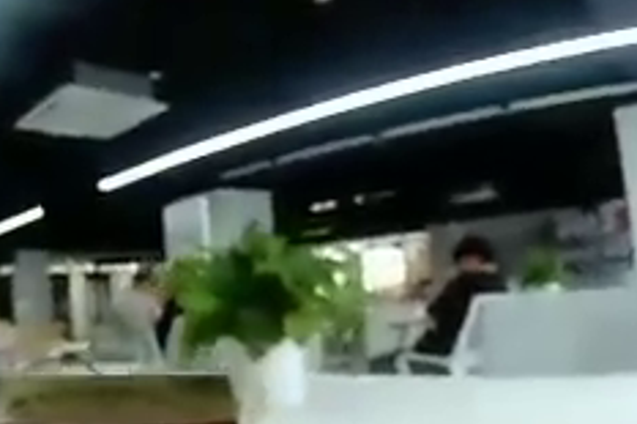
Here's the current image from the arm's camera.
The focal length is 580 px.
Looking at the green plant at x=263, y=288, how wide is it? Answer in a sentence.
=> It's about 193 millimetres across.
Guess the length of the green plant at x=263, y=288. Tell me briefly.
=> 291 millimetres end to end.
